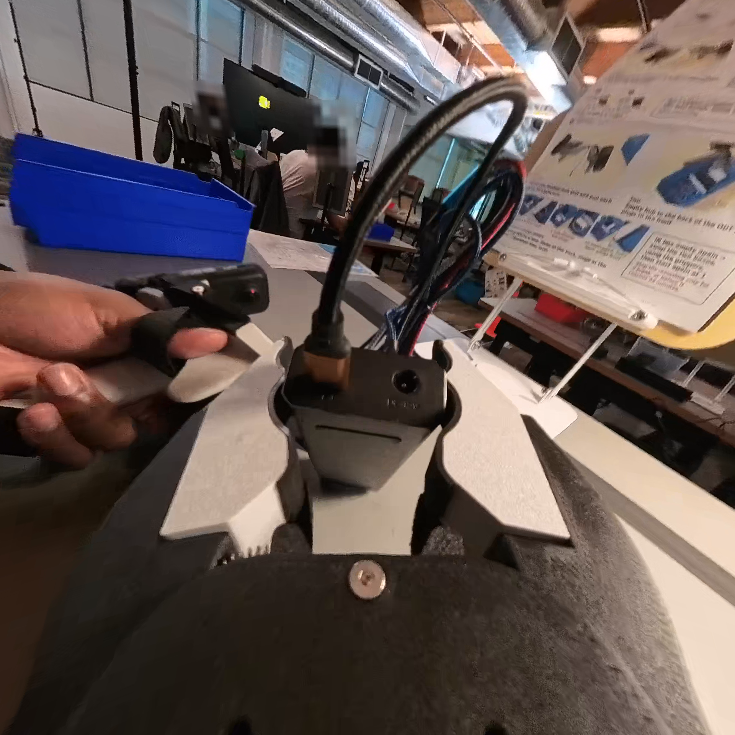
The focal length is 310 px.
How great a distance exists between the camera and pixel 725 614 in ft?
0.806

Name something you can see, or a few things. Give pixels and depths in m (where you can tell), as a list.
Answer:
- thick black cable (397,167)
- table (657,497): 0.350 m

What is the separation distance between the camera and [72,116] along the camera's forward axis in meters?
4.485

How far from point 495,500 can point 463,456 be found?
13 mm

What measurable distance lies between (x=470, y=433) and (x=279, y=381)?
0.205ft

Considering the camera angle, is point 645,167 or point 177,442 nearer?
point 177,442

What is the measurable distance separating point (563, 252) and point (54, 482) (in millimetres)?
560

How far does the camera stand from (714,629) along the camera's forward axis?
23.2cm

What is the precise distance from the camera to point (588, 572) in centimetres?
5.6

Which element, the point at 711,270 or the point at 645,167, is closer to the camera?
the point at 711,270

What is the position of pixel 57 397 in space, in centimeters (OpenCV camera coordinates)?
(-14.9, 1.4, 14.8)

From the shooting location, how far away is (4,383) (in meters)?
0.149

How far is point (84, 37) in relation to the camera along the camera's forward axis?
4277 millimetres

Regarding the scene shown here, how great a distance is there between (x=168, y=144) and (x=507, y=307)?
4.334 metres

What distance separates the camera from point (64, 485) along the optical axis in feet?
0.598

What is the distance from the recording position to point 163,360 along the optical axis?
16.4cm

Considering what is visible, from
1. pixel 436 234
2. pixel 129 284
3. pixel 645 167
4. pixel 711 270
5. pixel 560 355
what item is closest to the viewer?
pixel 436 234

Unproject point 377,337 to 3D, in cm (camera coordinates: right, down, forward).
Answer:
(0.7, -2.0, 21.0)
